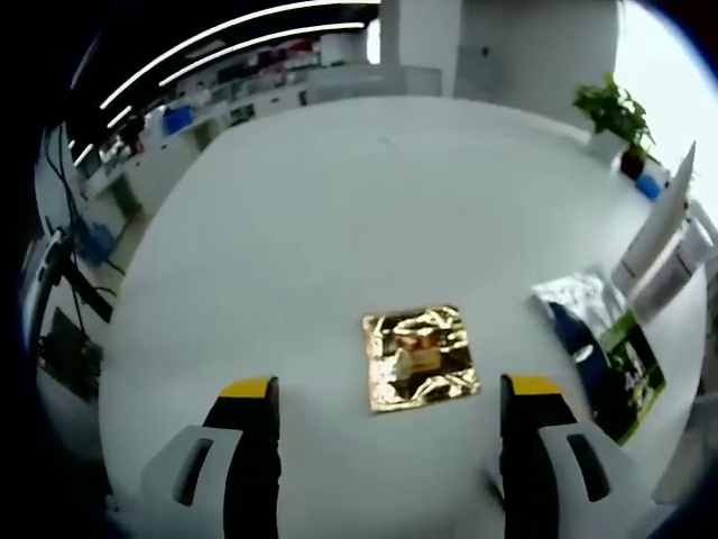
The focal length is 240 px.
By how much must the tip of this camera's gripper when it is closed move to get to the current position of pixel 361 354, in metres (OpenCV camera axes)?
(-0.010, -0.004, 0.014)

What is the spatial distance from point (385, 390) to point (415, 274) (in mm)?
87

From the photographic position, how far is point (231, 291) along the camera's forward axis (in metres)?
0.168

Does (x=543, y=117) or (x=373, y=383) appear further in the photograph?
(x=543, y=117)

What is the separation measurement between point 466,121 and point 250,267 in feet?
1.934

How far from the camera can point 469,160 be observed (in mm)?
315

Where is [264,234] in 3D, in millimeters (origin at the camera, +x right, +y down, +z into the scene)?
(-116, -41, 211)

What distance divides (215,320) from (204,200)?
0.769 ft

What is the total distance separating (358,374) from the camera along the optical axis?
13.0 cm

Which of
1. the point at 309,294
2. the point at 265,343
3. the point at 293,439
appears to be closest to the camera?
the point at 293,439

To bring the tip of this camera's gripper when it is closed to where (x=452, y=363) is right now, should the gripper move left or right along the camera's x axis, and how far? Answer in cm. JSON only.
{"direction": "right", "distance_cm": 4.5}

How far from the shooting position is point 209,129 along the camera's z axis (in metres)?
1.799

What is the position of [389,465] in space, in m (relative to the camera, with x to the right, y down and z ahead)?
(0.004, 0.099, 0.096)

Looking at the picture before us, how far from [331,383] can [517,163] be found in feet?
1.363

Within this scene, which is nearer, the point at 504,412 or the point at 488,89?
the point at 504,412

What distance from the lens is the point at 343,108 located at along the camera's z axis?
588 mm

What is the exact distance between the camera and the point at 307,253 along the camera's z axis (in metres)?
0.192

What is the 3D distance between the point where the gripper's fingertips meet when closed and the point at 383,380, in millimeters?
10

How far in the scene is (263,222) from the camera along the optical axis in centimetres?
22.2

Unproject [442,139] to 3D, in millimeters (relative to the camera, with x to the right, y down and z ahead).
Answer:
(110, -248, 373)

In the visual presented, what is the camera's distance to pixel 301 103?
1493mm

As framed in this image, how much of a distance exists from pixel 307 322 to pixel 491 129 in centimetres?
59.5

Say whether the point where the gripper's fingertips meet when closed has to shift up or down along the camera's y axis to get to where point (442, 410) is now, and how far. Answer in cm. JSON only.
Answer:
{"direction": "down", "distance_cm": 2.4}

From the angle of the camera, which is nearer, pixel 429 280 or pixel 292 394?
pixel 292 394

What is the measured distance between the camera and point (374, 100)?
0.662m

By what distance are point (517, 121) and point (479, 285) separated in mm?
795

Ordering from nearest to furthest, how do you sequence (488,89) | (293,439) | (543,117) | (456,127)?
(293,439)
(456,127)
(543,117)
(488,89)
